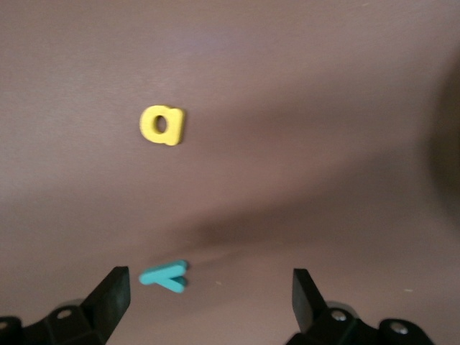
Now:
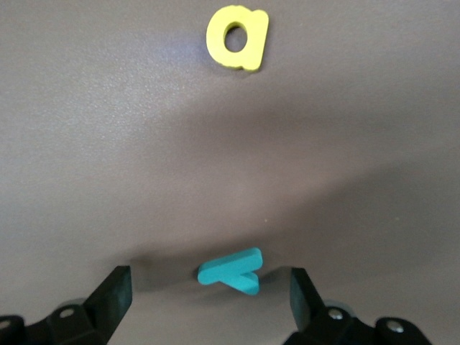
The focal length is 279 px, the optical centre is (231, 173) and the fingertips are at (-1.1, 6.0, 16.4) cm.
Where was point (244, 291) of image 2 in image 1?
[172, 290]
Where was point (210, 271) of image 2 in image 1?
[149, 275]
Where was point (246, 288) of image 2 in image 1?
[174, 288]
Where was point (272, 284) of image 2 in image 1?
[193, 285]
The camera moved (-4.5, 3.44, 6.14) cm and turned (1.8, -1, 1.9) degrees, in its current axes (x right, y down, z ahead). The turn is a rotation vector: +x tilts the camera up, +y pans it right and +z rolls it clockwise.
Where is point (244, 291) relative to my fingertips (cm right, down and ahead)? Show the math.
Match in image 1: (172, 290)
Lens distortion: small
With the camera's turn undone = (172, 290) rotated by (-1.8, 1, -1.9) degrees = (180, 302)
Disparity in x = 180 − 244 = -64 px
Pixels from centre = 180 − 231 = -51 px
Depth = (focal length × move right − pixels from centre × move ahead) ÷ disparity = (279 × (-4.5) − (-51) × 6.14) ÷ (-64) = (-1255.5 − (-313.14)) ÷ (-64) = -942.36 ÷ (-64) = 14.7 cm
Right of the camera = (x − centre x) × depth ÷ focal length = (244 − 231) × 14.7 ÷ 279 = 0.7 cm
Down from the camera = (y − centre y) × depth ÷ focal length = (291 − 173) × 14.7 ÷ 279 = 6.2 cm
From the fingertips = (right, down, depth) − fingertips = (0.7, 6.2, 14.7) − (-1.1, 6.0, 16.4) = (1.8, 0.2, -1.7) cm
Between the fingers? yes
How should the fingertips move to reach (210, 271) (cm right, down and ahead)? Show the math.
Match in image 1: (149, 275)
Lens distortion: small
With the camera's turn undone = (149, 275) rotated by (-1.8, 1, -1.9) degrees = (157, 287)
Disparity in x = 157 − 210 = -53 px
Pixels from centre = 157 − 231 = -74 px
Depth = (focal length × move right − pixels from centre × move ahead) ÷ disparity = (279 × (-4.5) − (-74) × 6.14) ÷ (-53) = (-1255.5 − (-454.36)) ÷ (-53) = -801.14 ÷ (-53) = 15.1 cm
Right of the camera = (x − centre x) × depth ÷ focal length = (210 − 231) × 15.1 ÷ 279 = -1.1 cm
Down from the camera = (y − centre y) × depth ÷ focal length = (271 − 173) × 15.1 ÷ 279 = 5.3 cm
From the fingertips = (right, down, depth) − fingertips = (-1.1, 5.3, 15.1) − (-1.1, 6.0, 16.4) = (0.0, -0.7, -1.3) cm
Between the fingers? yes
